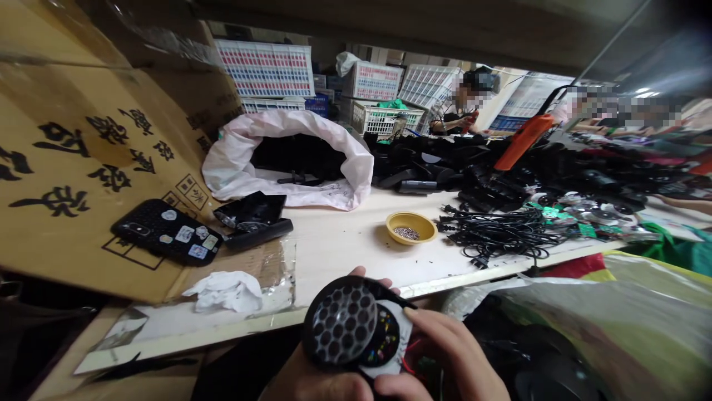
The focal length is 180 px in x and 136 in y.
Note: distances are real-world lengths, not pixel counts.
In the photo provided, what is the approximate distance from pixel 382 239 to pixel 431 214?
0.611ft

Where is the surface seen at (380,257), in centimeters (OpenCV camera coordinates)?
(5.2, 15.7, 35.2)

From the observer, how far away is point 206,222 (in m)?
0.366

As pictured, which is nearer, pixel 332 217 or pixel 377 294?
pixel 377 294

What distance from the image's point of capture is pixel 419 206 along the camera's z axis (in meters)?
0.516

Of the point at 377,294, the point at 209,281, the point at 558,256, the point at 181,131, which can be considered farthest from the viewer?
the point at 558,256

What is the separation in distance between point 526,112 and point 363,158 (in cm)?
267.5

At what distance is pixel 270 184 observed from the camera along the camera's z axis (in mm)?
495

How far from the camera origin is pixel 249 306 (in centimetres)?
25.7

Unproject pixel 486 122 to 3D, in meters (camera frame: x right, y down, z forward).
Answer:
(1.629, -1.254, 2.176)

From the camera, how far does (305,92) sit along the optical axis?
155.0 centimetres

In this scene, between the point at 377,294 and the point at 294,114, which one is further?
the point at 294,114

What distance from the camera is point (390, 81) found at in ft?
6.707

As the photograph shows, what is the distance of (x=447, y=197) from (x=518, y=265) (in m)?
0.291

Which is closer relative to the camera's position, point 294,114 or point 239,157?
point 294,114

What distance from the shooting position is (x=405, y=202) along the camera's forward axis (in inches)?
20.80

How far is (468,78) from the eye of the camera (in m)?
1.116

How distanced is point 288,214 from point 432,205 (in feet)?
1.342

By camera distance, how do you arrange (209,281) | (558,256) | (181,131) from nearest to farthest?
(209,281) → (181,131) → (558,256)

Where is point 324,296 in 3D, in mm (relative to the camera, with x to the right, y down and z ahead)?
(-25, 108, 147)

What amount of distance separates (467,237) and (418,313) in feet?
1.054

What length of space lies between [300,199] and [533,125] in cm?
54.6

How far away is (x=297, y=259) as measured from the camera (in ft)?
1.086
